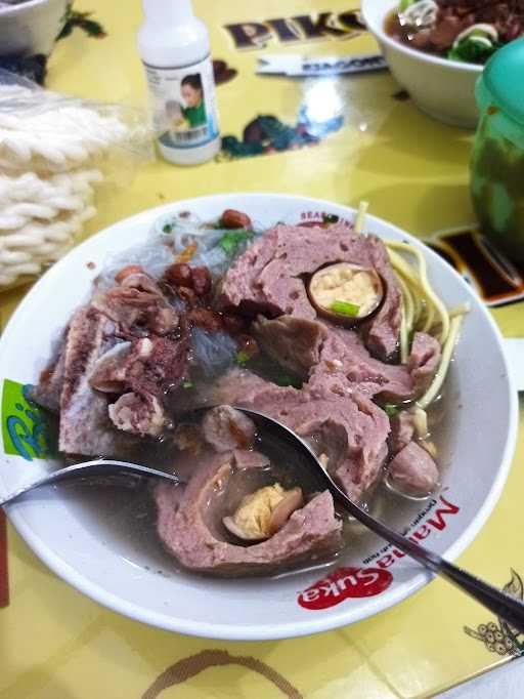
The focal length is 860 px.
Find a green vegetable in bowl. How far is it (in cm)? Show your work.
Location: (475, 44)
Edges: (448, 57), (497, 33)
Size in the image = sqrt((497 - 448)^2 + (57 - 33)^2) = 55 px
True size: about 3.5 cm
Depth = focal length * true size / size in the image = 860 * 3.5 / 55 = 54.7 cm
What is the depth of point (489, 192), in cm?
49.5
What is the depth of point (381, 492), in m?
0.41
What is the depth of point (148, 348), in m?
0.43
